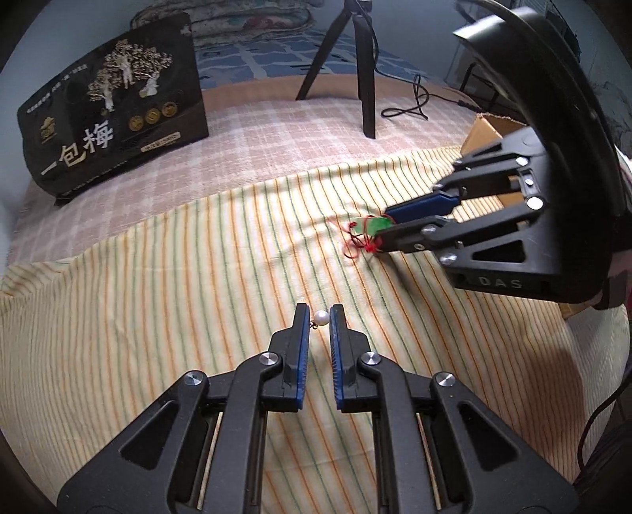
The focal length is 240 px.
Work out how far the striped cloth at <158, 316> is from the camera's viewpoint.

12.7 cm.

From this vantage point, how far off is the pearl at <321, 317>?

12.8 cm.

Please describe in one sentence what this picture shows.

A gripper's two dark jaws are positioned around a small white bead above a cloth, while another black gripper holds a green item with red strings and a black packet lies in the background.

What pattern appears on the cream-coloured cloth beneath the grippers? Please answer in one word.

Stripes

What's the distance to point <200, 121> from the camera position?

21.5 cm.

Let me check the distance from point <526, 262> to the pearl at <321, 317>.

10.4 cm.

